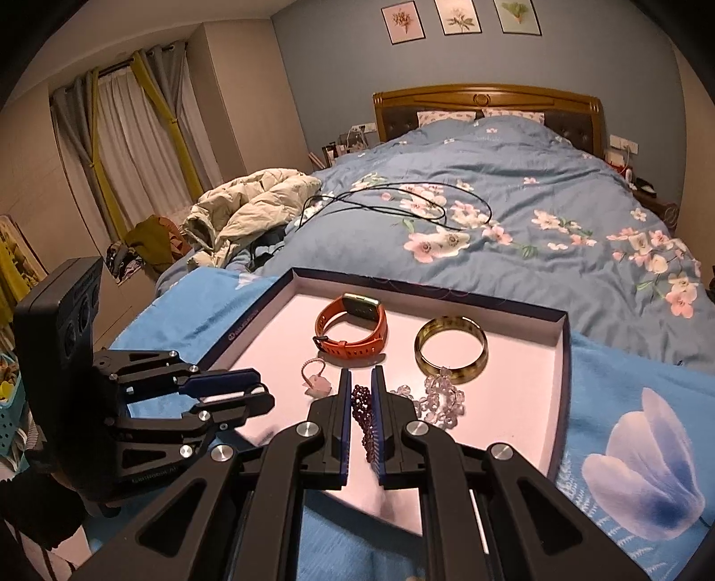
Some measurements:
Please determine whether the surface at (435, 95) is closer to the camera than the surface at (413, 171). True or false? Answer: False.
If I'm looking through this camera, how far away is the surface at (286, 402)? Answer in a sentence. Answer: Measured from the camera, the surface at (286, 402) is 0.220 m away.
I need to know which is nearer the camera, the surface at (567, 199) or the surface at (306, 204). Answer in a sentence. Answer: Looking at the surface at (567, 199) and the surface at (306, 204), what sits nearer the lens is the surface at (567, 199).
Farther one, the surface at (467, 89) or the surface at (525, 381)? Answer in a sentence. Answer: As for the surface at (467, 89) and the surface at (525, 381), the farther away is the surface at (467, 89).
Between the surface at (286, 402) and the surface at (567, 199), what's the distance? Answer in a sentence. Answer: Measured point to point, the surface at (286, 402) and the surface at (567, 199) are 0.950 m apart.
